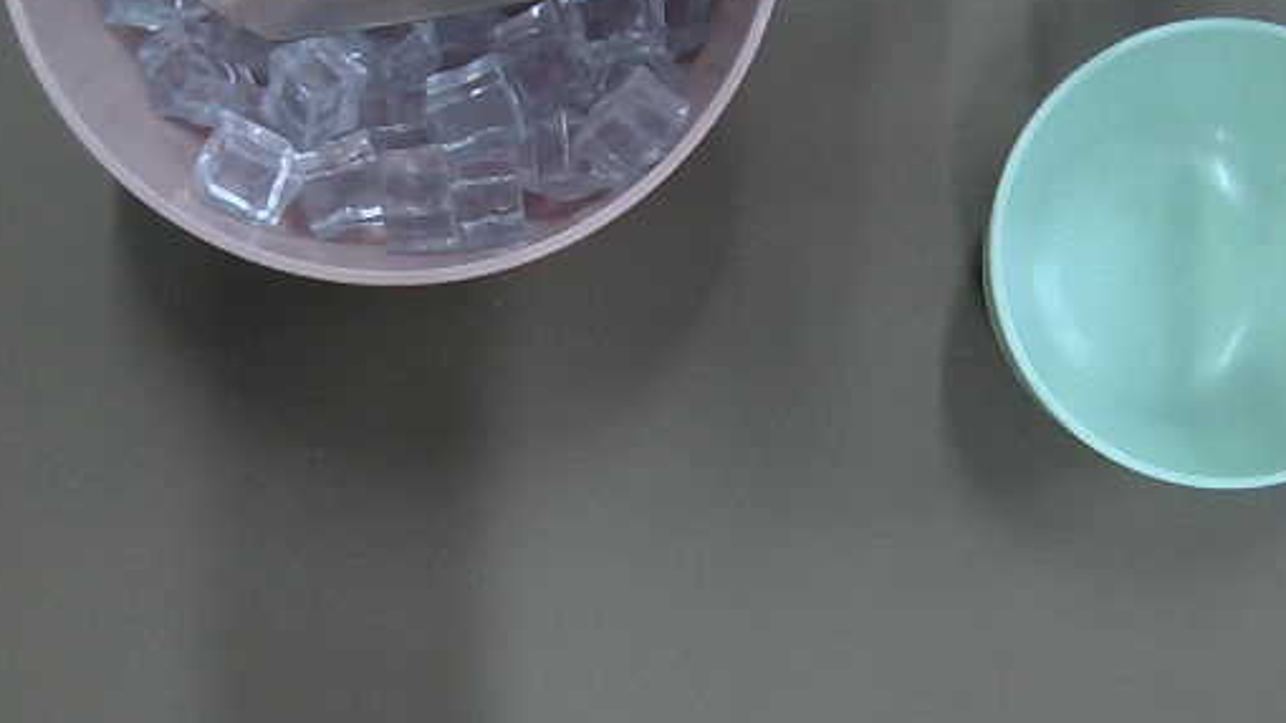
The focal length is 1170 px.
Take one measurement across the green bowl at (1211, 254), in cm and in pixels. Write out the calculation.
True size ≈ 13.6 cm
Edges: (1211, 21), (1211, 486)
Size in pixels = 486 - 21 = 465 px
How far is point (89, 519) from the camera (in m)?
0.388
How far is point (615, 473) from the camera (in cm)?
39.1
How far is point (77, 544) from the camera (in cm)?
38.7
